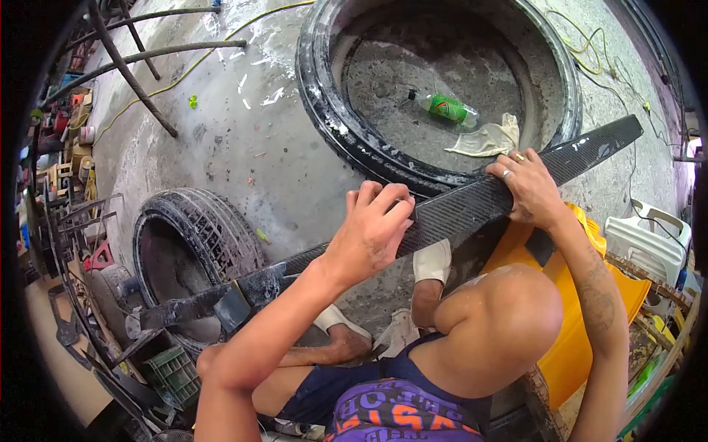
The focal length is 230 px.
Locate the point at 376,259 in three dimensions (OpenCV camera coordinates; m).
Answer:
(0.014, 0.047, 0.265)

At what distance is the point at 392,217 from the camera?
26.1 centimetres

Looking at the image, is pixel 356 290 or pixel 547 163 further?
pixel 356 290

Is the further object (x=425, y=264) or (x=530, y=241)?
(x=425, y=264)

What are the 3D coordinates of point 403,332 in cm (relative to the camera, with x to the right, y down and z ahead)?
(10.6, 31.1, 56.1)

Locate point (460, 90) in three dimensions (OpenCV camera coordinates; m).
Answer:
(0.278, -0.374, 0.534)

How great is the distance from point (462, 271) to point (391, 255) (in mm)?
432

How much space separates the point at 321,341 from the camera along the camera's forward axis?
0.736 meters

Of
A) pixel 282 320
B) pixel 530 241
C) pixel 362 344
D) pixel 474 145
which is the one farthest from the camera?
pixel 362 344

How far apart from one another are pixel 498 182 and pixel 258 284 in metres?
0.451

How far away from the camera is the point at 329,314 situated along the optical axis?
640mm

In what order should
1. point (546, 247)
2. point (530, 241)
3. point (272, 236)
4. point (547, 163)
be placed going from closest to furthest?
point (547, 163)
point (546, 247)
point (530, 241)
point (272, 236)

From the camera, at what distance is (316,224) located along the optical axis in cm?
64.8

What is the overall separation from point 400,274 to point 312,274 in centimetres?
41.9

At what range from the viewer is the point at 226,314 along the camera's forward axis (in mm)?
388

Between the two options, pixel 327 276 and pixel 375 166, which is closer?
pixel 327 276

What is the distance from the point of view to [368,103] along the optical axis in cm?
56.4

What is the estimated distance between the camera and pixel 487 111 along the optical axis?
532 mm

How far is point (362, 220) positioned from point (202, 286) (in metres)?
0.898

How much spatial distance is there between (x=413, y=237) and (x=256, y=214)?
53.2 centimetres

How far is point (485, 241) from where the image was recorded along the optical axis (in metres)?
0.587

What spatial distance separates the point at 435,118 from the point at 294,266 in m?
0.507

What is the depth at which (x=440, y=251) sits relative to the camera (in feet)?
1.899
